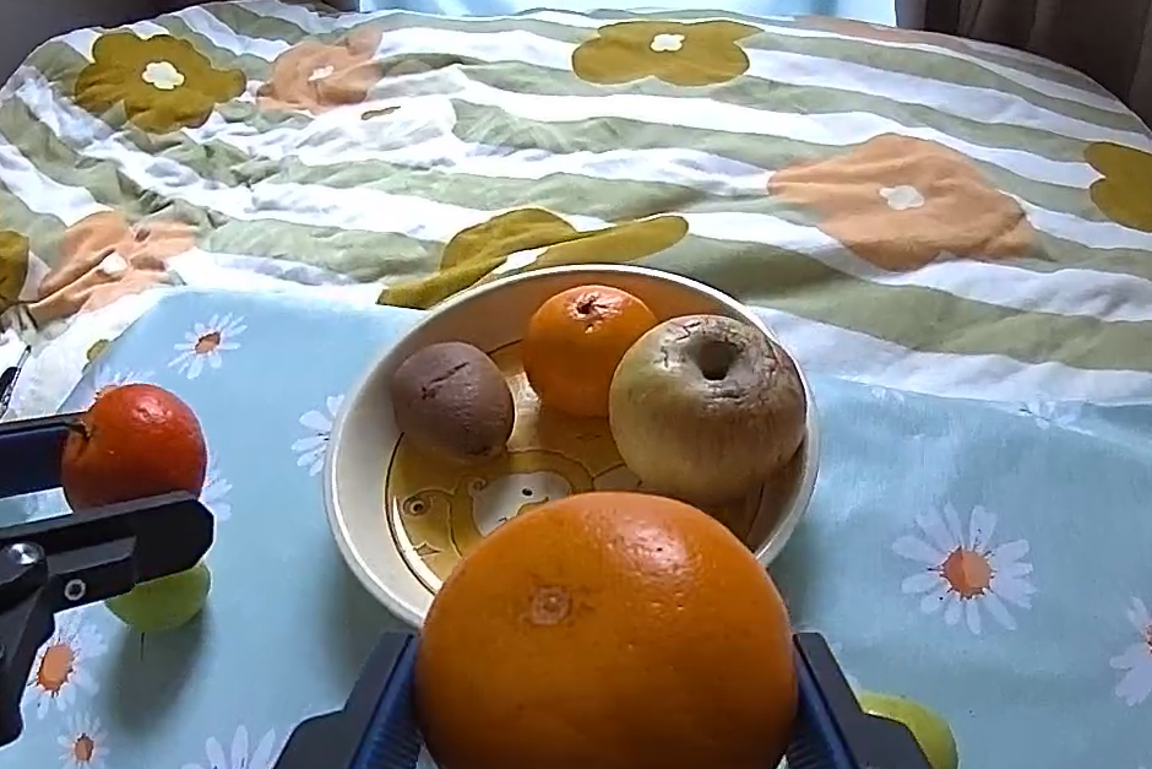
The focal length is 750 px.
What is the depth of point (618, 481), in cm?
31.0
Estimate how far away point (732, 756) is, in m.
0.088
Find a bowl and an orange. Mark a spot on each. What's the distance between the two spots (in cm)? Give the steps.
Bowl: pixel (407, 512), depth ≈ 31.0 cm
Orange: pixel (604, 655), depth ≈ 8.9 cm
Difference in the image plane ≈ 8.1 cm
Depth difference = 31.0 − 8.9 = 22.1 cm
Straight-line distance = √(difference in the image plane² + depth difference²) = √(8.1² + 22.1²) = 23.5 cm
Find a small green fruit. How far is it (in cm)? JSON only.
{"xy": [155, 606], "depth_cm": 26.7}
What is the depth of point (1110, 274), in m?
0.612
